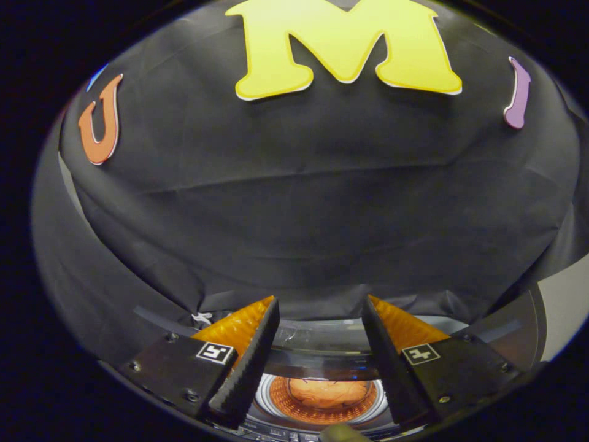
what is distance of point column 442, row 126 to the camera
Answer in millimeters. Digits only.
246
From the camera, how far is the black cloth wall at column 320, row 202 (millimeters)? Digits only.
416
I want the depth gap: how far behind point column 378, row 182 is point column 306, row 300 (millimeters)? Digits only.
484
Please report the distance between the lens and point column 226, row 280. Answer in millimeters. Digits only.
774
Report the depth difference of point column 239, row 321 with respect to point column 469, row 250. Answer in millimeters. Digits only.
-406
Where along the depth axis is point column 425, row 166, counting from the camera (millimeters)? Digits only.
318
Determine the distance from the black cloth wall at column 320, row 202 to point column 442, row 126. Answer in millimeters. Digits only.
313
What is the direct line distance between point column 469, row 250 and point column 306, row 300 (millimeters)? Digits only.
745
